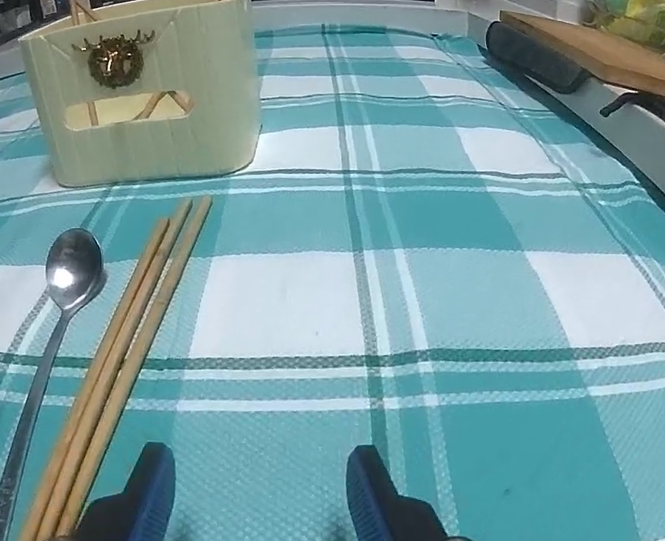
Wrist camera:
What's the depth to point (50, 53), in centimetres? It's about 27.1 centimetres away.
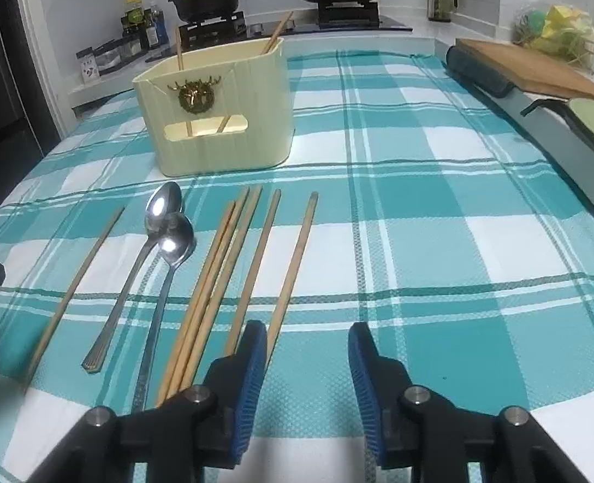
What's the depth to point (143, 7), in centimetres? It's about 103.6 centimetres away.
